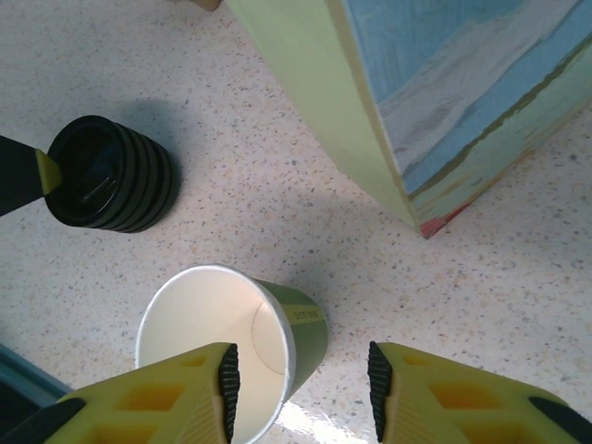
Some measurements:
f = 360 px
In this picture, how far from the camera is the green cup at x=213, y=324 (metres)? 0.238 metres.
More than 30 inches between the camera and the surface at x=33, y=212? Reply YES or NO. NO.
